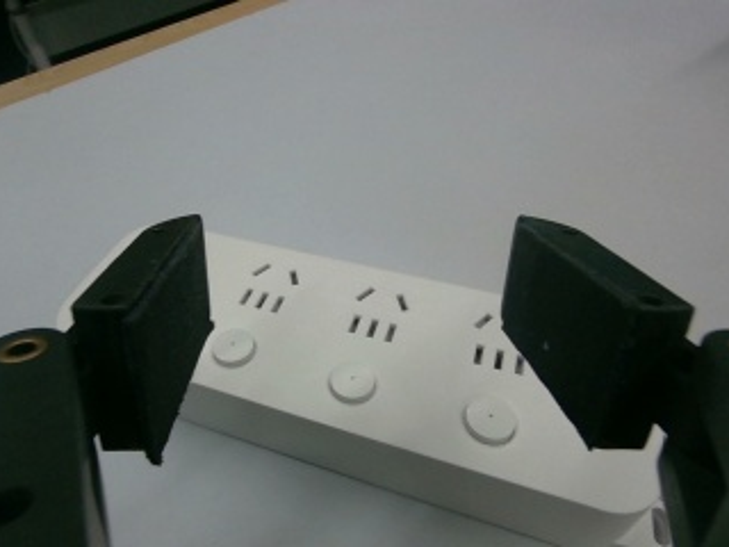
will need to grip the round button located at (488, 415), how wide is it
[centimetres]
It measures about 1.4 cm.
